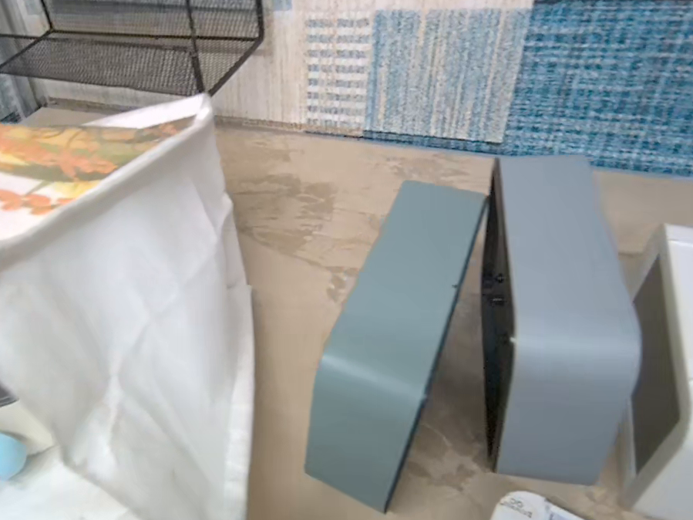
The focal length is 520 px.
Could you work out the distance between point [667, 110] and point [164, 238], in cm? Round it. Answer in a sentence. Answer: A straight line from point [667, 110] to point [164, 238] would be 45 cm long.
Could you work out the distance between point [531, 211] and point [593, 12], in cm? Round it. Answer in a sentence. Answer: A straight line from point [531, 211] to point [593, 12] would be 28 cm long.
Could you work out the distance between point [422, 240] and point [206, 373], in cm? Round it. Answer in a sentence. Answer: A straight line from point [422, 240] to point [206, 373] would be 12 cm long.
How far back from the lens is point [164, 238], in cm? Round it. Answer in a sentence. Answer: As far as I can tell, point [164, 238] is 24 cm from the camera.
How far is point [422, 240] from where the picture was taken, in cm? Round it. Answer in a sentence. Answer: Along the camera's viewing axis, point [422, 240] is 27 cm out.
